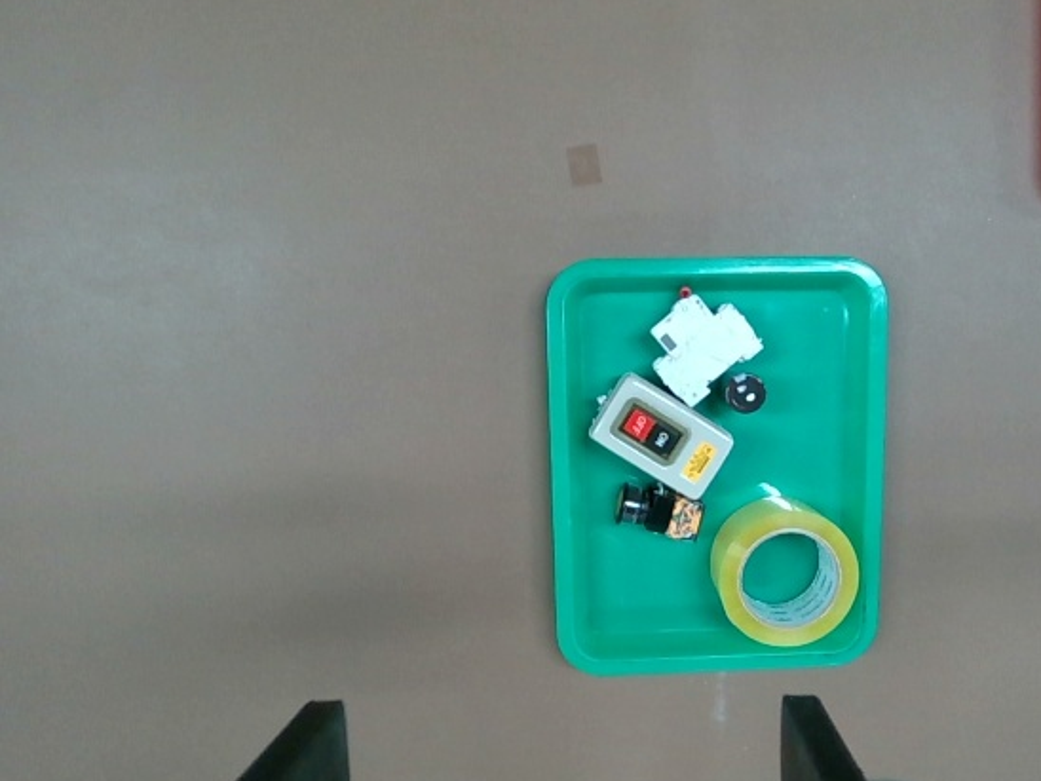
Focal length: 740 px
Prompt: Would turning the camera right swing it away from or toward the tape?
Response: toward

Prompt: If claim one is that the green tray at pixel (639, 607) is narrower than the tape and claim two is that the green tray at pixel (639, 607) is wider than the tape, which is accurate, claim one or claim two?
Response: claim two

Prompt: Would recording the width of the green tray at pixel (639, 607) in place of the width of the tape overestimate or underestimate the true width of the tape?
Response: overestimate

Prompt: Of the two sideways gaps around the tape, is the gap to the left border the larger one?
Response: yes

